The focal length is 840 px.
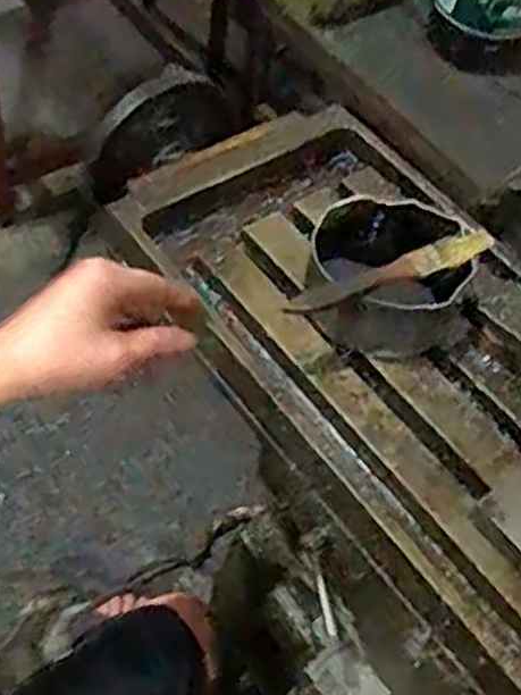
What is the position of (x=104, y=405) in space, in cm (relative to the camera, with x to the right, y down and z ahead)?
(-27.9, 10.4, 147.7)

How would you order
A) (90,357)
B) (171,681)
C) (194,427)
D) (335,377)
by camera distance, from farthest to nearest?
(194,427) > (171,681) > (335,377) > (90,357)

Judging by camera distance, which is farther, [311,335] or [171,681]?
[171,681]

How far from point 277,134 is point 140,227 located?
6.08 inches

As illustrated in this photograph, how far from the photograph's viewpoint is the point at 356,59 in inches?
62.99

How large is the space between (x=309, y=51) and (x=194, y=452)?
82.5cm

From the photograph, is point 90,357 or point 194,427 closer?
point 90,357

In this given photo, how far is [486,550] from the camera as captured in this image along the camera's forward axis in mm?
513

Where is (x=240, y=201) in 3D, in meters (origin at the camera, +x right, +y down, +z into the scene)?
(-0.018, -0.121, 0.695)

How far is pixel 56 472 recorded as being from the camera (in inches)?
56.28

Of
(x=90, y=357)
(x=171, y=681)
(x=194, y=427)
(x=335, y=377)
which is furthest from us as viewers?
(x=194, y=427)

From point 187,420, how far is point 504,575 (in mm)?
1016

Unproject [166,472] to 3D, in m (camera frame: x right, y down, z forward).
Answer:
(-0.168, 0.220, 1.463)

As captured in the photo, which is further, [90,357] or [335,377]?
[335,377]

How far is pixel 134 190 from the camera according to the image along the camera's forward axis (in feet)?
2.150

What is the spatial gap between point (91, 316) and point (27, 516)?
3.378ft

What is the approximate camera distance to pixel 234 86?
1739 mm

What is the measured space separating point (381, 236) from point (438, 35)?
974 millimetres

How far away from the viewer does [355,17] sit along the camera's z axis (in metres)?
1.600

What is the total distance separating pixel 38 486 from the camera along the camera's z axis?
55.75 inches

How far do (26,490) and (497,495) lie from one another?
41.58 inches

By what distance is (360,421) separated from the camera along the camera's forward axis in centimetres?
55.6

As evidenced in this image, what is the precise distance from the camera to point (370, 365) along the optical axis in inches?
23.28
